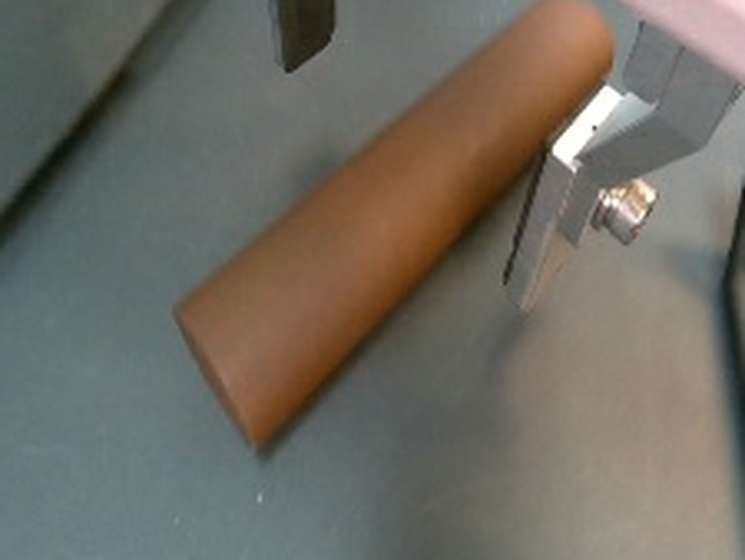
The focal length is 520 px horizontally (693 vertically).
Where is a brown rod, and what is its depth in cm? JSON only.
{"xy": [286, 313], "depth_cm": 11.6}
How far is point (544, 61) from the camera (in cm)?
16.2
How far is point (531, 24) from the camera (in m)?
0.17
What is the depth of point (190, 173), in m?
0.17
